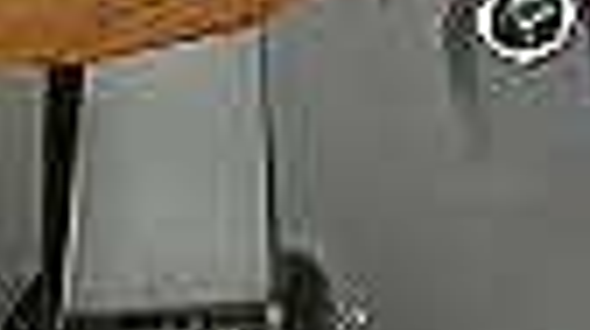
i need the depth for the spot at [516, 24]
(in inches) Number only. 16.9
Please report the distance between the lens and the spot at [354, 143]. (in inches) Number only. 17.4
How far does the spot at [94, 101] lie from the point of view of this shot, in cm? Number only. 54.9
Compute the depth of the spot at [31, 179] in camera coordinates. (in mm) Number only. 504
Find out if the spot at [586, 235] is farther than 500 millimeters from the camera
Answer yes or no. no
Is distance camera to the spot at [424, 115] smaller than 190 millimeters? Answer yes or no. no
